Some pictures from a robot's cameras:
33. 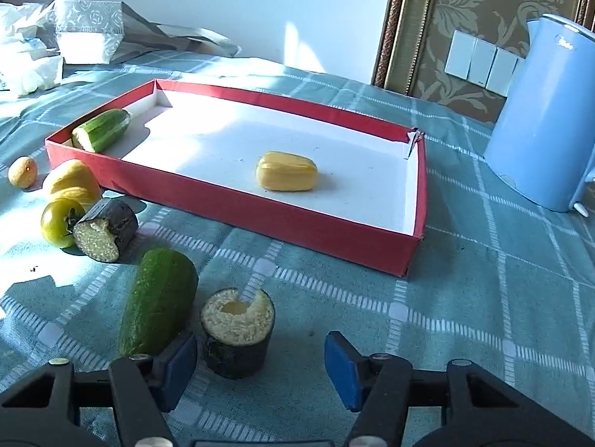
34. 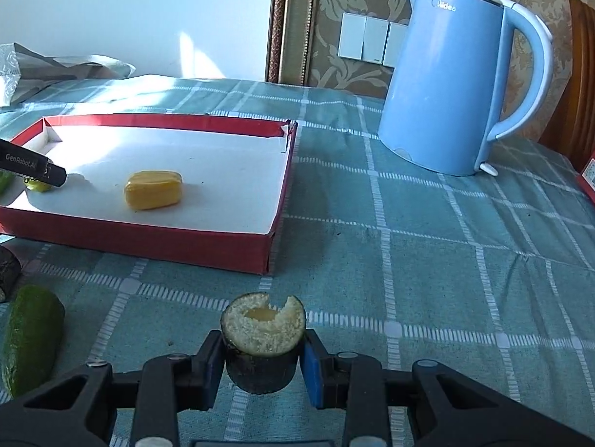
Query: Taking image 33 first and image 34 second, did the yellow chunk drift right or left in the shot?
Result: Left
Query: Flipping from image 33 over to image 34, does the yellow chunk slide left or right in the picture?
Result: Left
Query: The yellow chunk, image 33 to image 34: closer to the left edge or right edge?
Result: Left edge
